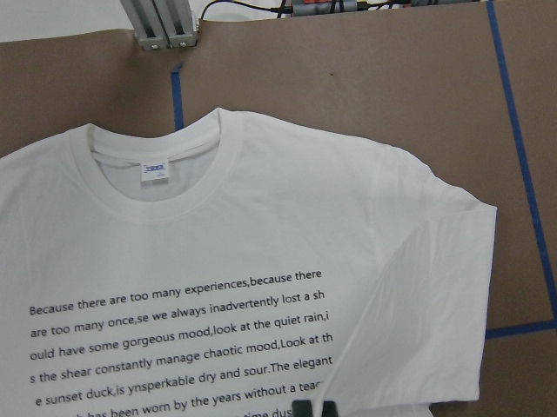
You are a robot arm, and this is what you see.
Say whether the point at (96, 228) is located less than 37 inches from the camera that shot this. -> Yep
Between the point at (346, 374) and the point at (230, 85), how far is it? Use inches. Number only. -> 13.6
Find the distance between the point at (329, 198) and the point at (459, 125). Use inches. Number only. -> 7.2
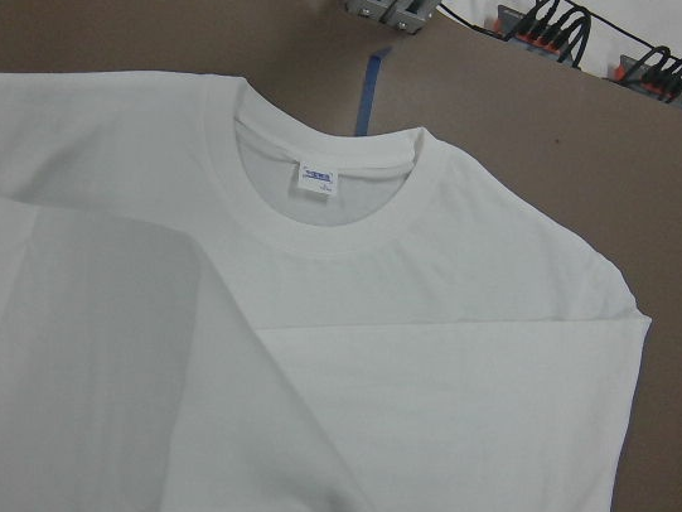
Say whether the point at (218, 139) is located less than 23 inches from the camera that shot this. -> Yep
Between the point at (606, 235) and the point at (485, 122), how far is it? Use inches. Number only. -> 6.0
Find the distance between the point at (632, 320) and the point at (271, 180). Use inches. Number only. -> 13.5
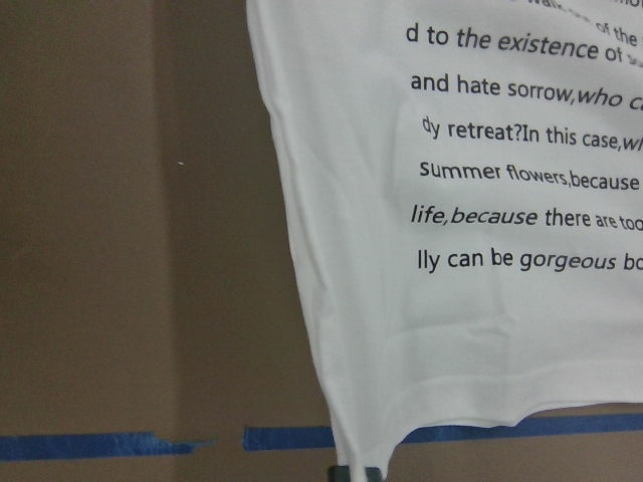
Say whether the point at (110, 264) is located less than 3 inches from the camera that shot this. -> Nope
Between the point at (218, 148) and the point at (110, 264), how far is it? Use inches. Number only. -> 2.6
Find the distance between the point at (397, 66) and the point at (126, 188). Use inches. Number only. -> 5.2
